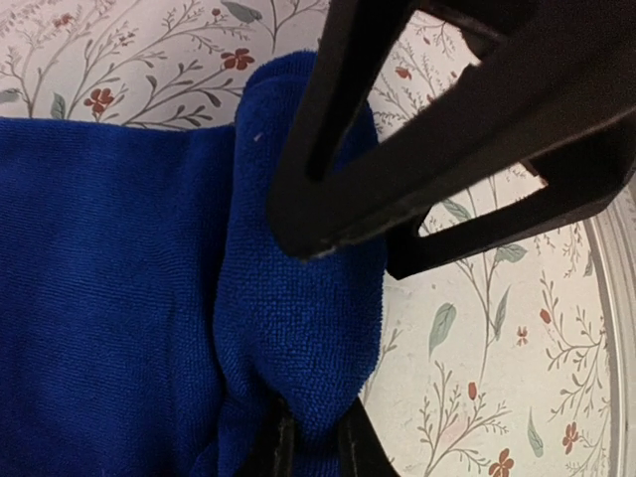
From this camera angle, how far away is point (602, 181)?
0.073 metres

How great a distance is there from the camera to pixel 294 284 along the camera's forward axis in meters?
0.080

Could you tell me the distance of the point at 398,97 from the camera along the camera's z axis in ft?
0.607

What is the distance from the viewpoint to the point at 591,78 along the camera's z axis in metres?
0.027

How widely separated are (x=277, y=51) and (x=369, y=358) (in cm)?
16.7

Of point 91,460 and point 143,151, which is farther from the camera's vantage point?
point 143,151

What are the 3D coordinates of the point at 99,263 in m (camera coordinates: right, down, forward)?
(-0.074, 0.010, 0.101)

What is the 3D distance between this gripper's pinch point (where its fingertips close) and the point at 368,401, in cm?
3.5

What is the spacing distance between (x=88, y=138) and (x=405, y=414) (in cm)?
17.1

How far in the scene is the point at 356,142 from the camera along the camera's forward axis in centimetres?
9.1

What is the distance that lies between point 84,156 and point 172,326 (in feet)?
0.251

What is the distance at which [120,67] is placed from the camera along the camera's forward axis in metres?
0.142

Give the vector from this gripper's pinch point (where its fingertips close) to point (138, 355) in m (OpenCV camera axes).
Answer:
(-0.057, -0.013, 0.001)

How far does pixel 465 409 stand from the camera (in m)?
0.127

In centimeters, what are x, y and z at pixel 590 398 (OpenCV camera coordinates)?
(17.7, 10.6, 14.9)

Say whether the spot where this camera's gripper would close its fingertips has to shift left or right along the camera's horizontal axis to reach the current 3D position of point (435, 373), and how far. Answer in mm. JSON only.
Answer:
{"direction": "right", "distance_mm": 51}

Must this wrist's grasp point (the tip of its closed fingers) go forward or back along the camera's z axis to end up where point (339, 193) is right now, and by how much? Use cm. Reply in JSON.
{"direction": "back", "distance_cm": 3.6}

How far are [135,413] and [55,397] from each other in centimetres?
3.0

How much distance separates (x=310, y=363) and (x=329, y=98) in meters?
0.057

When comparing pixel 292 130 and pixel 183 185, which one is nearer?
pixel 292 130

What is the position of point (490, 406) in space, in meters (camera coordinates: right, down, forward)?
(0.083, 0.082, 0.131)

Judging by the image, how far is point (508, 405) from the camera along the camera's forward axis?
5.25 inches

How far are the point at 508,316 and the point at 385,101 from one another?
0.441 ft

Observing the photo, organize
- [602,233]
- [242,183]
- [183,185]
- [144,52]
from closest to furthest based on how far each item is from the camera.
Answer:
[242,183]
[183,185]
[144,52]
[602,233]

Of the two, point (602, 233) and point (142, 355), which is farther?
point (602, 233)

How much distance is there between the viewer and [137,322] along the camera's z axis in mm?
98

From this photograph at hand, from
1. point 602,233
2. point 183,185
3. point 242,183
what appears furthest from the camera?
point 602,233
